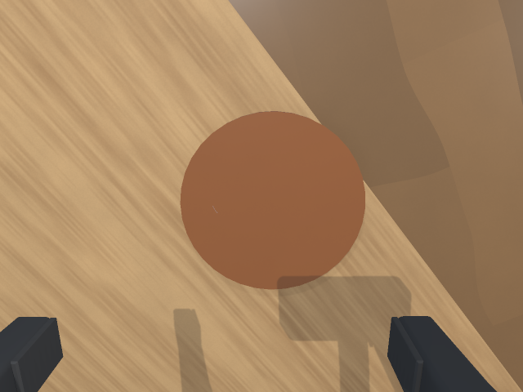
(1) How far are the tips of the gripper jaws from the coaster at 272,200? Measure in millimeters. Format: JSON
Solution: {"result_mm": 101}
